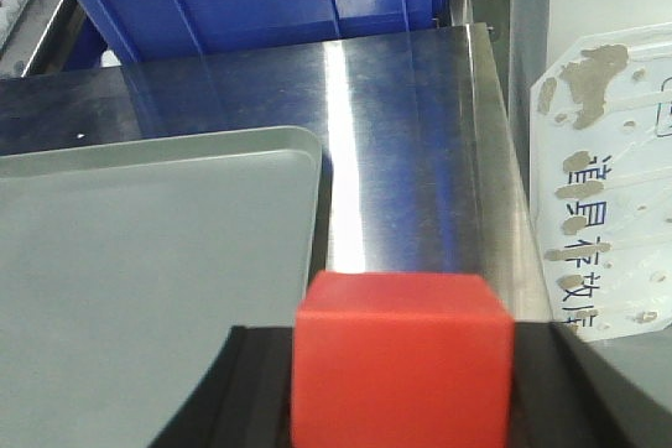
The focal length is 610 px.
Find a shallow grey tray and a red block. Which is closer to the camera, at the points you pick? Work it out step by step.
Shallow grey tray: at (141, 248), depth ≈ 39.8 cm
Red block: at (402, 381), depth ≈ 9.4 cm
Comparison: 9.4 < 39.8
Answer: red block
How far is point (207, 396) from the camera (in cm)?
9.3
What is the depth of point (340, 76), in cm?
52.0
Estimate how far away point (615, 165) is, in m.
0.891
